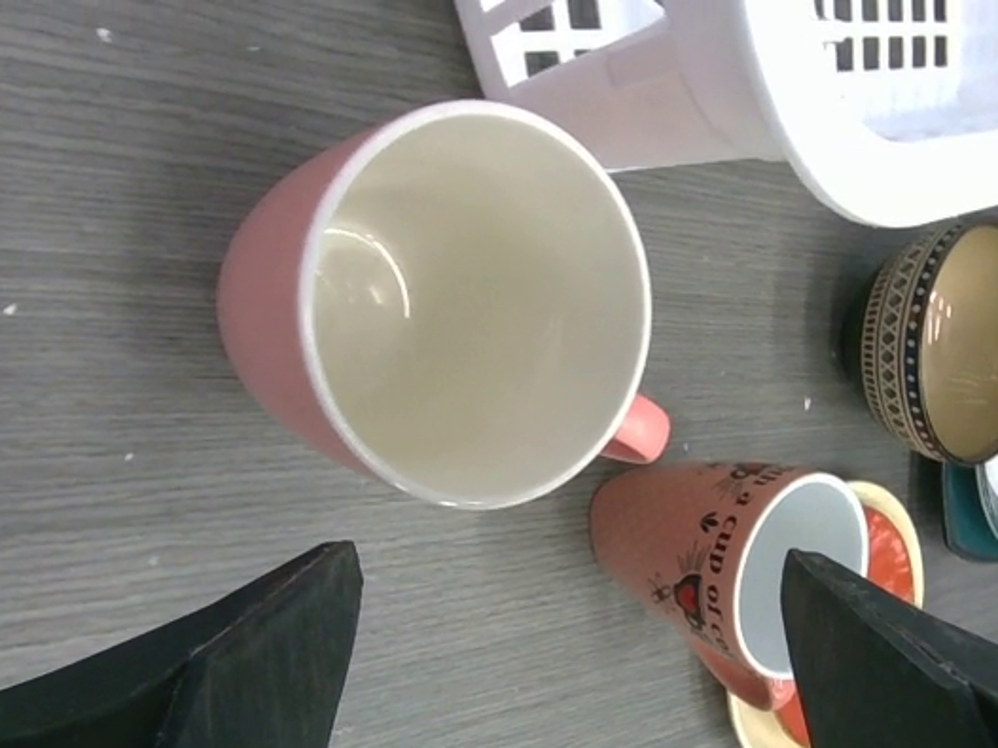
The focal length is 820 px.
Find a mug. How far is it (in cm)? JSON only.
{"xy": [432, 279], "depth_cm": 24.4}
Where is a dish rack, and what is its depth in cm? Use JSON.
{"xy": [639, 76], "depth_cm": 18.8}
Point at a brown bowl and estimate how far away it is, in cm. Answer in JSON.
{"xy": [951, 332], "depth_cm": 39.7}
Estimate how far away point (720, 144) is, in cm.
19.5
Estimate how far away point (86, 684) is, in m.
0.080
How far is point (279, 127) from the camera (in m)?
0.231
